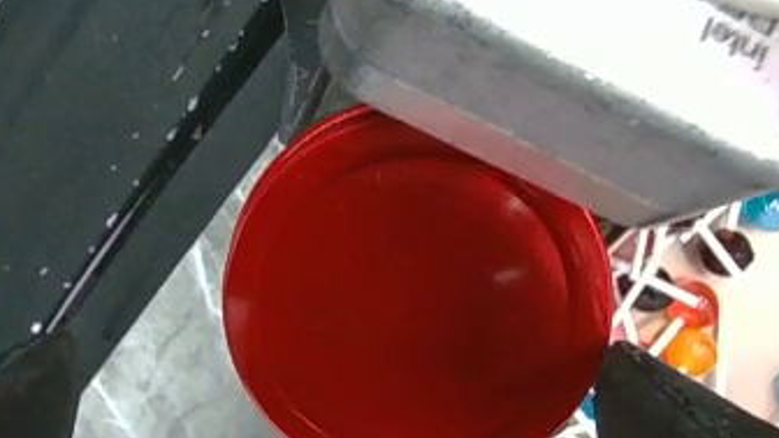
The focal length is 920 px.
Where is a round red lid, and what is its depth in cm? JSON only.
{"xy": [418, 297], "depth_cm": 14.6}
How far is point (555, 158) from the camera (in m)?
0.081
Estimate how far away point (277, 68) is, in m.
0.259
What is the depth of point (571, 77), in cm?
6.7
